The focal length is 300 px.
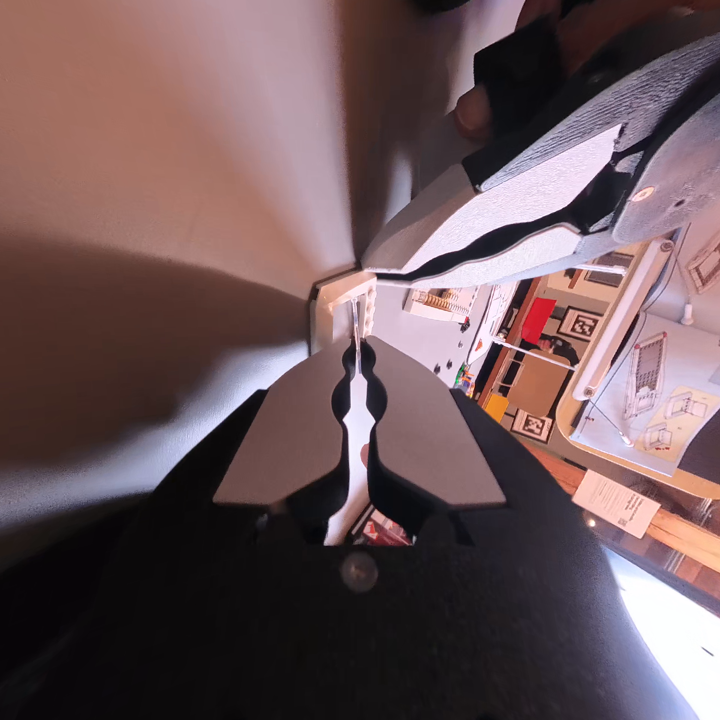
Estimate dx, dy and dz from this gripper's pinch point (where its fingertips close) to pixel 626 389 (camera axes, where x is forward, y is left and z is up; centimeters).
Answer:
(24.3, -34.2, -4.7)

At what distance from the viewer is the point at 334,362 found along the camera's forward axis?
109 millimetres

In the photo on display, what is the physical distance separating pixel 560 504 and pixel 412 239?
0.316 feet

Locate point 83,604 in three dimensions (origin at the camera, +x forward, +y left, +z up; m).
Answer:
(0.073, 0.067, -0.059)

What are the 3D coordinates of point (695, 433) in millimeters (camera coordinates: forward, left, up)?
(380, -422, -92)

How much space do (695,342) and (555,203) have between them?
1.345 feet

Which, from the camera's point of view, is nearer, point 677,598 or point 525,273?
point 525,273

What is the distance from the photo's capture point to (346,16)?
0.287 feet

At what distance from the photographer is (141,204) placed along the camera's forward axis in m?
0.066

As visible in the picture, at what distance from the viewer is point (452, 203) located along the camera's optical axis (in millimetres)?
103

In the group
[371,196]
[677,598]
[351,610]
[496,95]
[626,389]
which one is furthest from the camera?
[677,598]

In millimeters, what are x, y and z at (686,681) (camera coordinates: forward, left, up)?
(423, -458, -450)

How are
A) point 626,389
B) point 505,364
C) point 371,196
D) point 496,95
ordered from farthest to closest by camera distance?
point 505,364
point 626,389
point 371,196
point 496,95

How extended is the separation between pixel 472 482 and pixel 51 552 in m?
0.105

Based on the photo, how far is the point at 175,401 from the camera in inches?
3.56

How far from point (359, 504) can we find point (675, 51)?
0.318 meters

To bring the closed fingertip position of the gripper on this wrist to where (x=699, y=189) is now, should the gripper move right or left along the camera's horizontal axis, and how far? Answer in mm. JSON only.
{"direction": "right", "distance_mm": 124}

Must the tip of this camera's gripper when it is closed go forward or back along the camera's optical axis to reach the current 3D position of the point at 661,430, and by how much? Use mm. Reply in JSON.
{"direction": "forward", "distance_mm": 244}

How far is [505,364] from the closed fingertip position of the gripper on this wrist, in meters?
1.743

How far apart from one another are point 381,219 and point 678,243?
423 mm

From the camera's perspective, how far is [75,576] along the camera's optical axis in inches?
2.94

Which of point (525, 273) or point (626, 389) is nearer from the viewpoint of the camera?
point (525, 273)

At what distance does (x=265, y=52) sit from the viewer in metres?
0.074

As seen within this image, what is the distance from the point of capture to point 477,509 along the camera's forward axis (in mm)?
63

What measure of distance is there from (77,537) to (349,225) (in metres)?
0.132

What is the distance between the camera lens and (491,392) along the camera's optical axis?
1675 mm

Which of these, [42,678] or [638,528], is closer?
[42,678]
